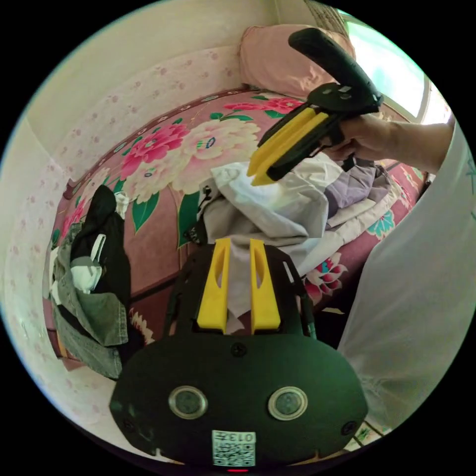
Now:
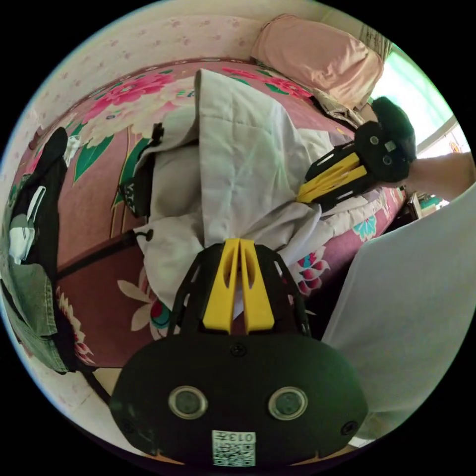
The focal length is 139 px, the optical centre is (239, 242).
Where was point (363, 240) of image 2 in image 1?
[381, 238]
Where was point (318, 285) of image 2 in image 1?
[338, 286]
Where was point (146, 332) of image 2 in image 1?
hidden
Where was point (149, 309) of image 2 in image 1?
hidden
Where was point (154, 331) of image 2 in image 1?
hidden
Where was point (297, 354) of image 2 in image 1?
on the gripper
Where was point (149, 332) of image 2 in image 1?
hidden
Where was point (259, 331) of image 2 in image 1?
on the gripper
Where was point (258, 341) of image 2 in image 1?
on the gripper
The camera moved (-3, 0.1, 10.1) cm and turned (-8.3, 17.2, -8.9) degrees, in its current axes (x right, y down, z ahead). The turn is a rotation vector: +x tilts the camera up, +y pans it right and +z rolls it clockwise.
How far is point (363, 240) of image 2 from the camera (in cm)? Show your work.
Same point in image 1: (381, 238)
Lens distortion: too large to triangulate
Depth ≈ 31.5 cm
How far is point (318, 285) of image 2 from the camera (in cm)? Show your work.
Same point in image 1: (338, 286)
Lens distortion: too large to triangulate
Depth ≈ 24.7 cm
